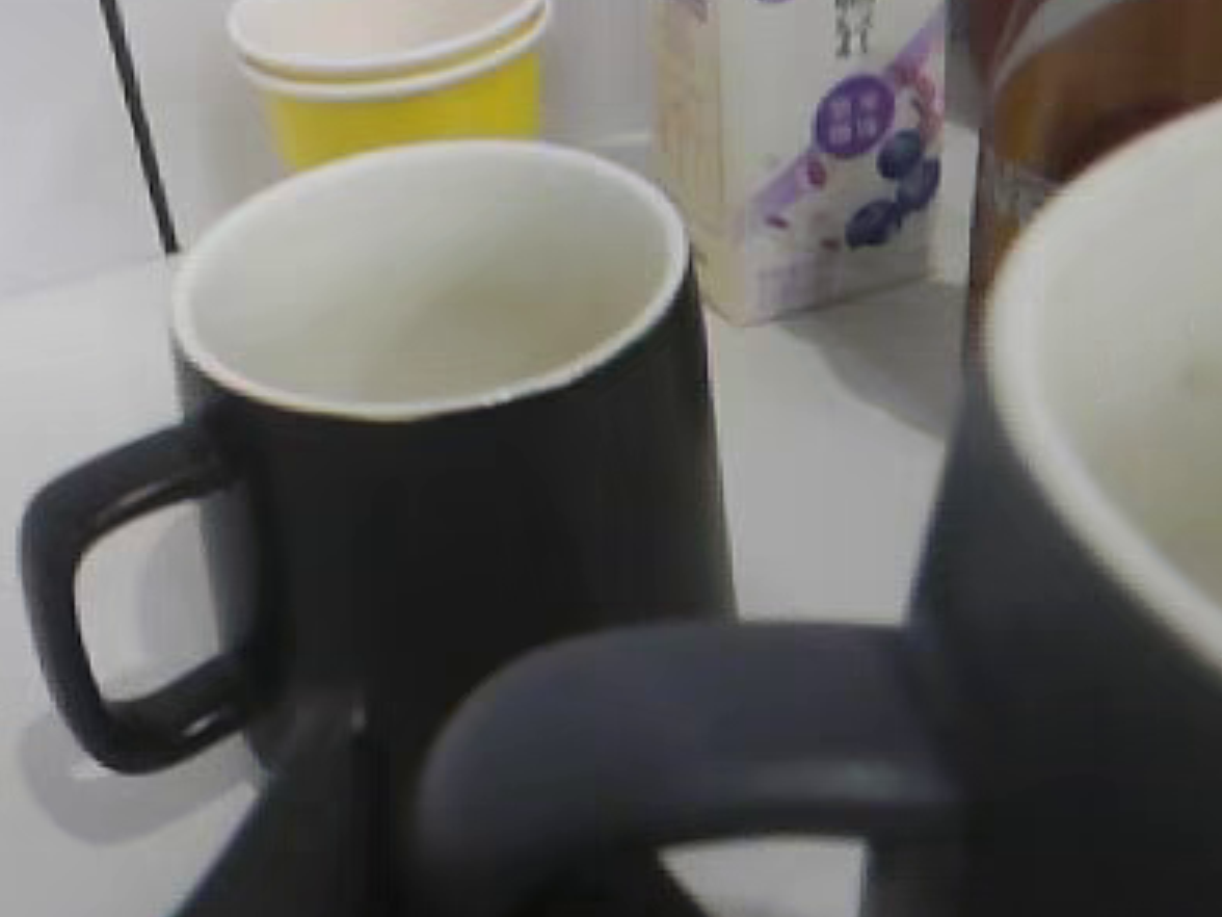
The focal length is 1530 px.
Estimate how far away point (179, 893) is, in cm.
24.6
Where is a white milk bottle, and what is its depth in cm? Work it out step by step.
Location: (802, 20)
Opposite edges: (649, 24), (946, 24)
Size in the image = 946 - 649 = 297 px
Physical size ≈ 6.5 cm
Depth = focal length · physical size / size in the image = 1530 · 6.5 / 297 = 33.5 cm
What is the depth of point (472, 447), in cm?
20.5
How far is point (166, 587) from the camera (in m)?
0.311
